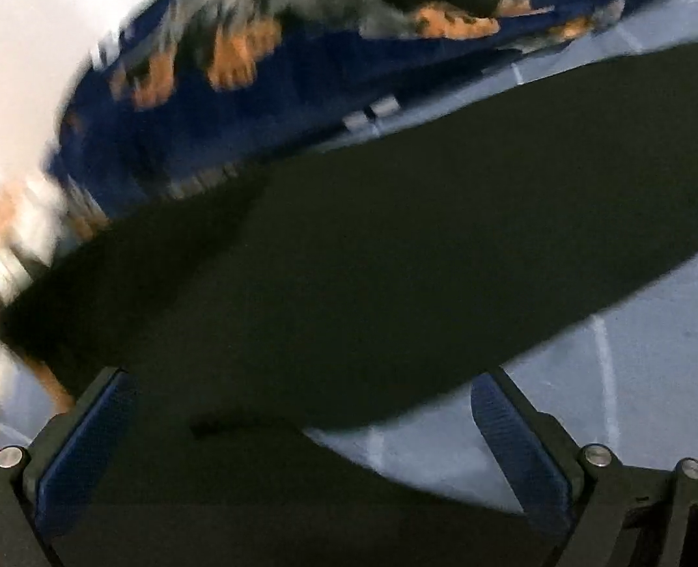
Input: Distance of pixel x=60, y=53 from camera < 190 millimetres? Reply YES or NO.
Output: NO
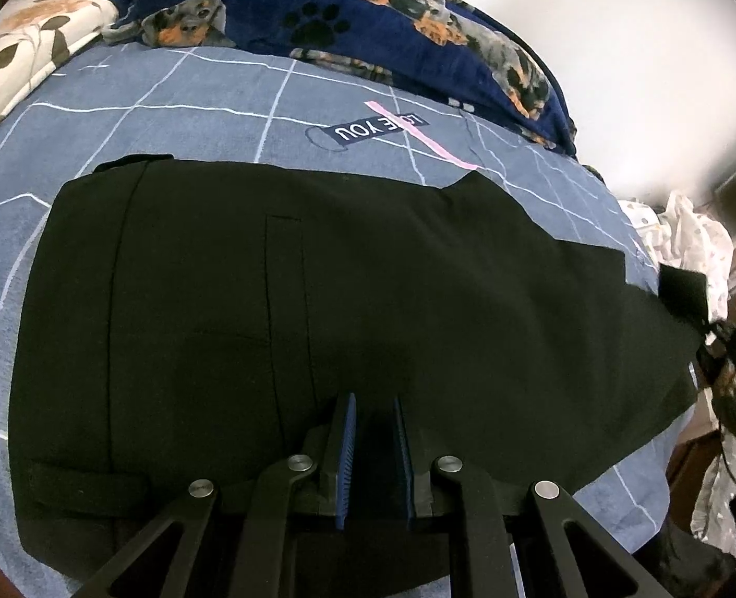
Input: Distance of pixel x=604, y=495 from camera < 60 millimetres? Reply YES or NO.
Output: NO
